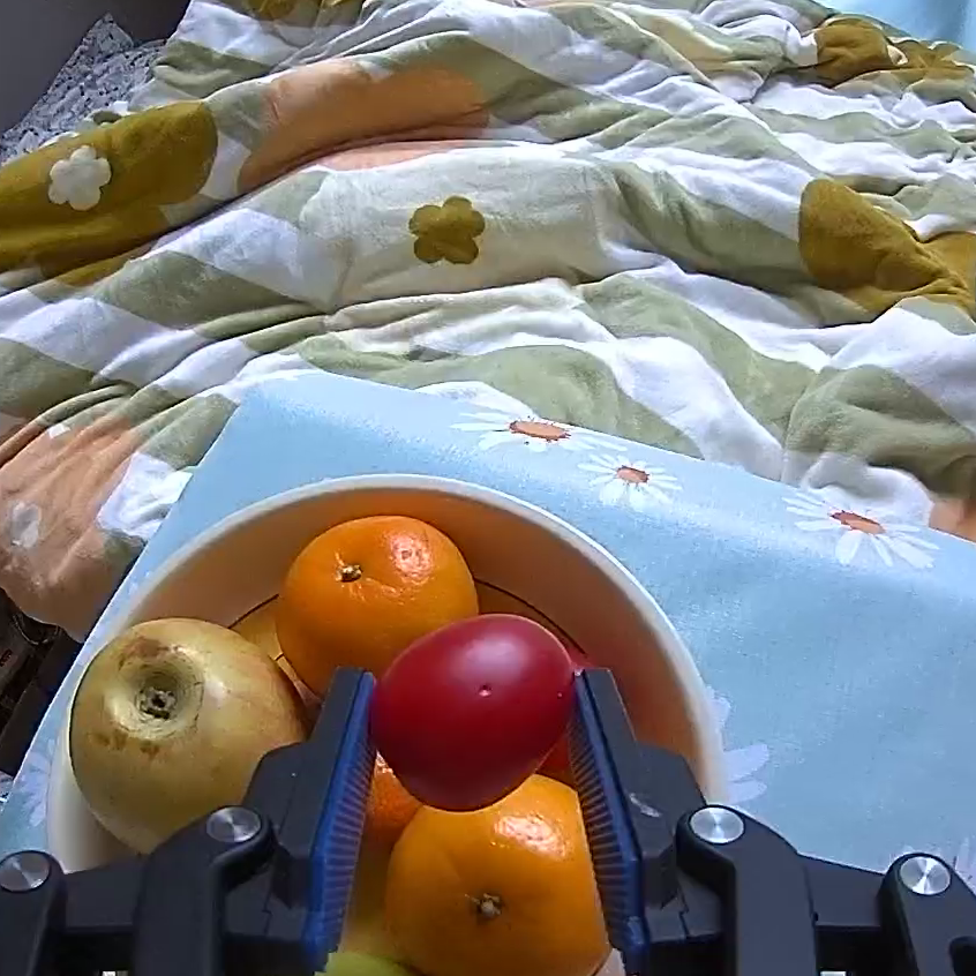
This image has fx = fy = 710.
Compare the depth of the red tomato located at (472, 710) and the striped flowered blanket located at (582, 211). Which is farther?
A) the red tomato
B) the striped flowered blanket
B
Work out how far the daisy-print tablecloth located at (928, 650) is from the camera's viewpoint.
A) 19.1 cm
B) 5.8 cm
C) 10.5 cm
A
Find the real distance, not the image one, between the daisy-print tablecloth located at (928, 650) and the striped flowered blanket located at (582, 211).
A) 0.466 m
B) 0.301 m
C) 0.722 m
A
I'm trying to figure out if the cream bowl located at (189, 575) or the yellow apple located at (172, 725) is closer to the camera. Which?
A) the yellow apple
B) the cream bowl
A
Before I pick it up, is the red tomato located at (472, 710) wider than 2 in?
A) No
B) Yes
A
